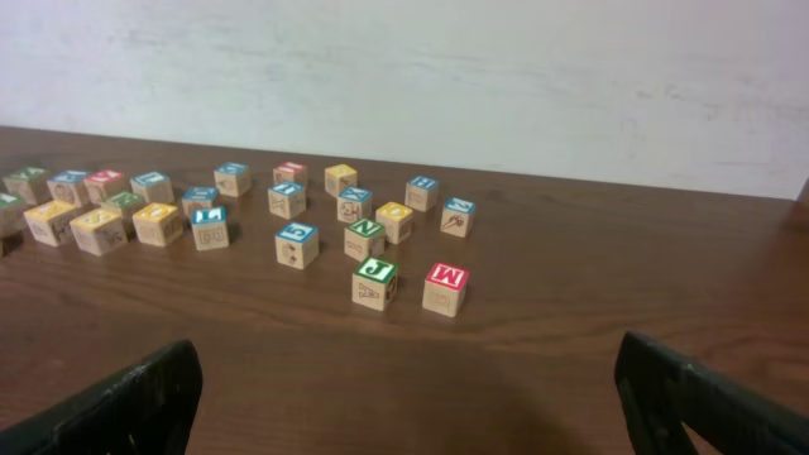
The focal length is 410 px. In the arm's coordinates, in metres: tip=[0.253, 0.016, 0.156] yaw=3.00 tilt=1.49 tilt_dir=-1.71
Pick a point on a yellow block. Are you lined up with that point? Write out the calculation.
Yellow block: at (52, 209)
Going straight down, the gripper lands: below the picture
Error right in the picture ≈ -0.330 m
Error up in the picture ≈ 0.277 m
Picture right, in the arm's axes = (cos(yaw), sin(yaw)) = (cos(3.00), sin(3.00)) = (-0.990, 0.141)
Picture up, in the arm's axes = (-sin(yaw), cos(yaw)) = (-0.141, -0.990)
Move = error right · picture right + error up · picture up = -0.330 · (-0.990, 0.141) + 0.277 · (-0.141, -0.990) = (0.288, -0.321) m
Target = tip + move = (0.253, 0.016) + (0.288, -0.321) = (0.541, -0.305) m
Distance to move = √(0.288² + (-0.321)²) = 0.431 m
Lined up (within 0.02 m)? 0.431 ≥ 0.02, so no
